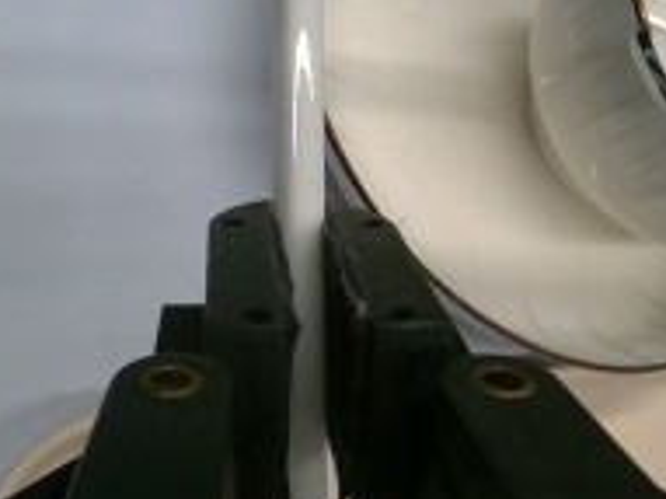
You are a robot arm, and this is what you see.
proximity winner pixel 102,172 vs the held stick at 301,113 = The held stick at 301,113.
